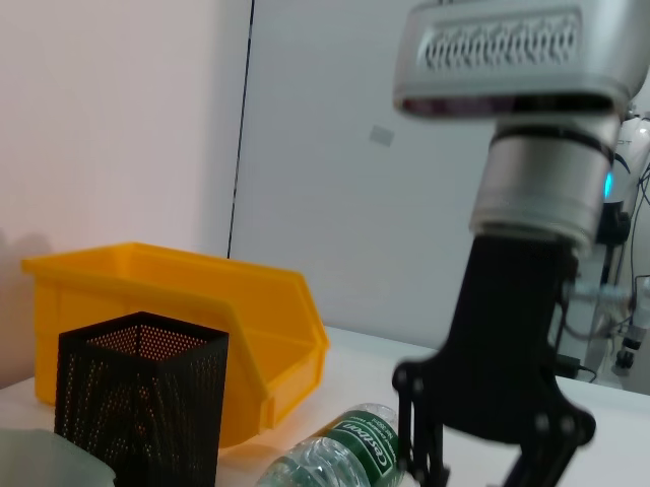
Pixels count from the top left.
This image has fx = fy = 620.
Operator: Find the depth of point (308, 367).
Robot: 51.5 cm
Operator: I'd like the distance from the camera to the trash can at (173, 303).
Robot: 44.3 cm
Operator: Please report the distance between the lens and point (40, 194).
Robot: 56.1 cm
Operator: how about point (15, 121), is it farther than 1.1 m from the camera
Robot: Nope
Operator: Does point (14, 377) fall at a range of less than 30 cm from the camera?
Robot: Nope
